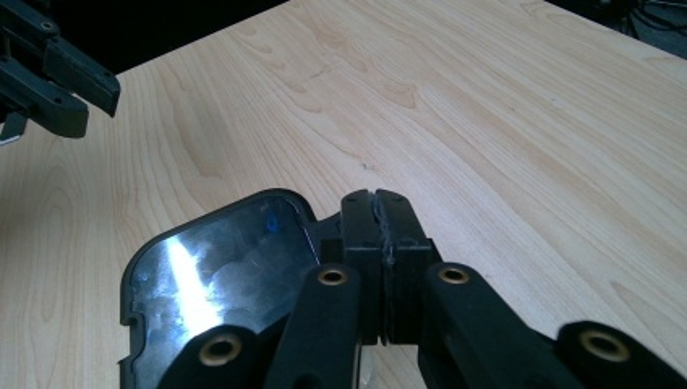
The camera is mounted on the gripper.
What's the distance to the point at (514, 227) from the camera position?

~208 mm.

From the camera, how far is the point at (401, 91)?

~296 mm.

For this image, determine the depth of the point at (303, 245).

~101 mm.

Seen from the camera, which is farther off, the point at (59, 349) or the point at (177, 324)?

The point at (59, 349).

Using depth, how far is the point at (59, 349) from the point at (401, 91)?

~296 mm.

What's the camera's distance to the point at (64, 83)?

~197 mm.

